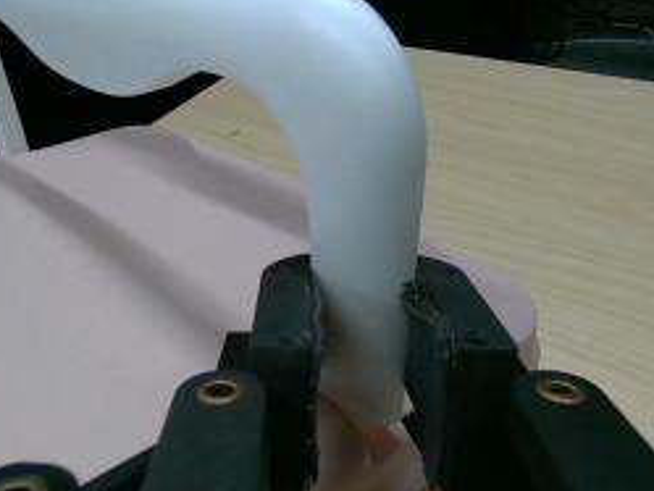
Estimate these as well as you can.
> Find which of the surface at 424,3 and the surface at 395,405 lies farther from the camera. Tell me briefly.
The surface at 424,3 sits farther back.
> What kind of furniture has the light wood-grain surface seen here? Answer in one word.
Table
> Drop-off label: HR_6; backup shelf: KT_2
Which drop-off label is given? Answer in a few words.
HR_6
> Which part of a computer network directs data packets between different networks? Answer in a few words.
A router
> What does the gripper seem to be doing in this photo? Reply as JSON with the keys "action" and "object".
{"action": "gripping", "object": "smooth white curved bar"}
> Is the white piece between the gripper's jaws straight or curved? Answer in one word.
Curved
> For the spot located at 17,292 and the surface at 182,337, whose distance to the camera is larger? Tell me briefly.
The spot located at 17,292 is the farther one.
